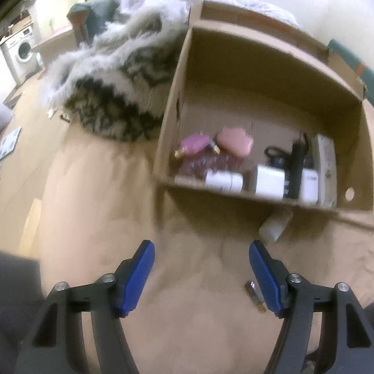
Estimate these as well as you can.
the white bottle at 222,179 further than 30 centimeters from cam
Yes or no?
No
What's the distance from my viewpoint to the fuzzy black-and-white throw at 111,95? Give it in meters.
0.203 meters, roughly.
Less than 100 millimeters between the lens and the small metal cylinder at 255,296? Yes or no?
No
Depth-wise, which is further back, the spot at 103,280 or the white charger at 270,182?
The white charger at 270,182 is deeper.
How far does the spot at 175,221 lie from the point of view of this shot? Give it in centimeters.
Around 20.1 centimeters.
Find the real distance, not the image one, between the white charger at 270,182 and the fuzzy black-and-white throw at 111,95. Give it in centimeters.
Around 24.2 centimeters, point to point.
